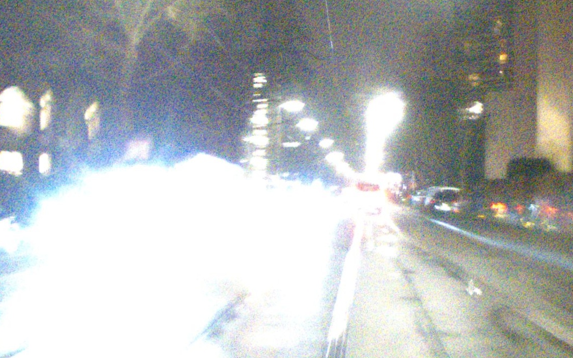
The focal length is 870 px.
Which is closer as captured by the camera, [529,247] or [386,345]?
[386,345]

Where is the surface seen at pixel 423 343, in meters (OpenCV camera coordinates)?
(1.34, 1.52, 8.36)

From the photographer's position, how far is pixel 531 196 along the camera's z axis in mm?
34782

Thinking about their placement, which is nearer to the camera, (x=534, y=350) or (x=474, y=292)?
(x=534, y=350)

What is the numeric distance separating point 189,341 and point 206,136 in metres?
44.2

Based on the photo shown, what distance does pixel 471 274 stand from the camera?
15.0m

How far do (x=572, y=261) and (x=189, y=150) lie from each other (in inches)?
1440

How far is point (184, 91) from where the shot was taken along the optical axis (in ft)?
169

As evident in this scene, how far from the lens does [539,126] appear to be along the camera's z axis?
60.2 metres

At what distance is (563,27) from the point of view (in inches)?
2349

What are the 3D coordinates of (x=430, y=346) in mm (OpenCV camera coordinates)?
(1394, 1546, 8318)

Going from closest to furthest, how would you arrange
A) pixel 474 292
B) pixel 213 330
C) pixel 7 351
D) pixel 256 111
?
pixel 7 351 < pixel 213 330 < pixel 474 292 < pixel 256 111

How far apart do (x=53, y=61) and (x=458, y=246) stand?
42.2 feet

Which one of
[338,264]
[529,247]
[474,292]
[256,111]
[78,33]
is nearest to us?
[474,292]

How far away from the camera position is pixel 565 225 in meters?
26.6

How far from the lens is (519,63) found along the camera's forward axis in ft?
243

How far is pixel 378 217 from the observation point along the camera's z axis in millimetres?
57582

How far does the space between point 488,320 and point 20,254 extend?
15199mm

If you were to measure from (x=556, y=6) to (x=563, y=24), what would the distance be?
1.35m

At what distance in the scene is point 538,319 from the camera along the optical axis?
32.6 ft

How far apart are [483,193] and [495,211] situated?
428cm

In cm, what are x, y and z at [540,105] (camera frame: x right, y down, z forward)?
(1789, -493, 6019)

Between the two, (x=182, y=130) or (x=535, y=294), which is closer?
(x=535, y=294)
